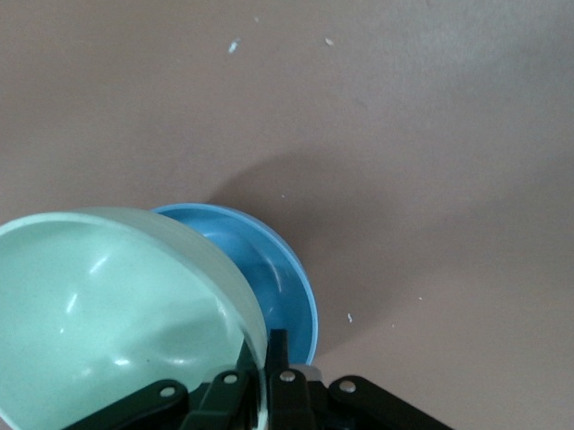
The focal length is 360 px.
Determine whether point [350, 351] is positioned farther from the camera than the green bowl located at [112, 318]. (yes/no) Yes.
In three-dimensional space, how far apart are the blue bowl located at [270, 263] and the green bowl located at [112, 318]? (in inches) 3.5 inches.
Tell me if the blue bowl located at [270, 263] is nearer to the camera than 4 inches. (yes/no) No.
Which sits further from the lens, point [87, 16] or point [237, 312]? Point [87, 16].
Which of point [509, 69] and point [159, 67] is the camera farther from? Point [159, 67].
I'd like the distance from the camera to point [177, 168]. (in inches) 9.3 inches.
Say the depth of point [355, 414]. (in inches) 3.9 inches.
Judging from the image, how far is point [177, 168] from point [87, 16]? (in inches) 4.2 inches.
